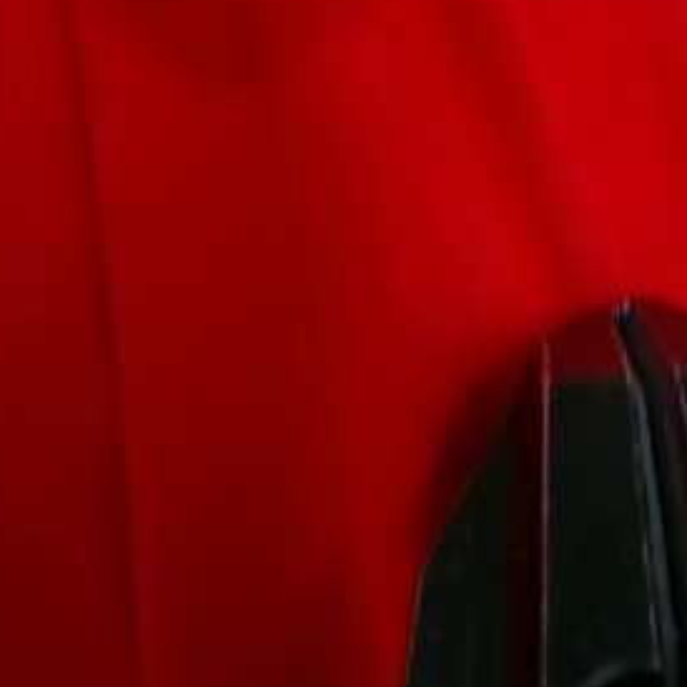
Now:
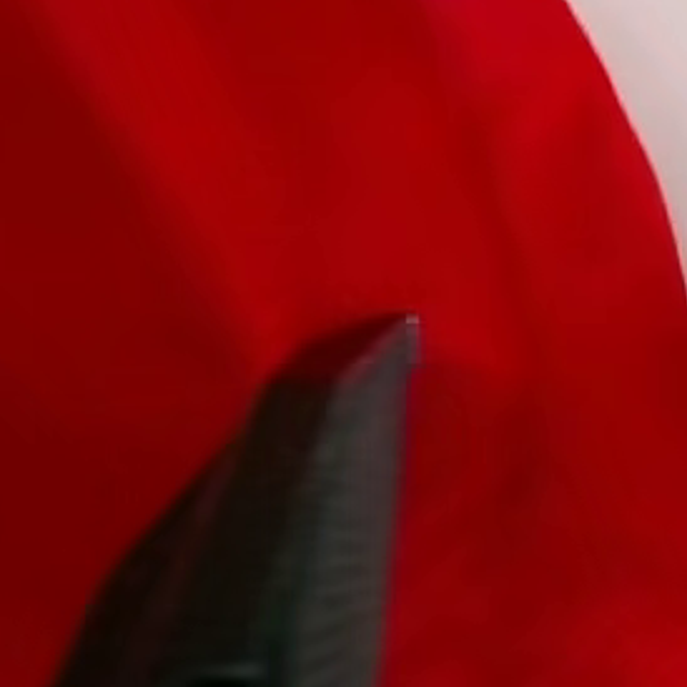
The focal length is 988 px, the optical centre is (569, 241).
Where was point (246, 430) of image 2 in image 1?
on the gripper
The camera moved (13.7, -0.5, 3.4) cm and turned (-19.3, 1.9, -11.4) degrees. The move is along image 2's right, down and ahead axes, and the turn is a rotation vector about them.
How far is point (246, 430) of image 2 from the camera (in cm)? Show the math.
Match in image 1: it moves with the camera, so can't triangulate
Estimated depth ≈ 7.0 cm
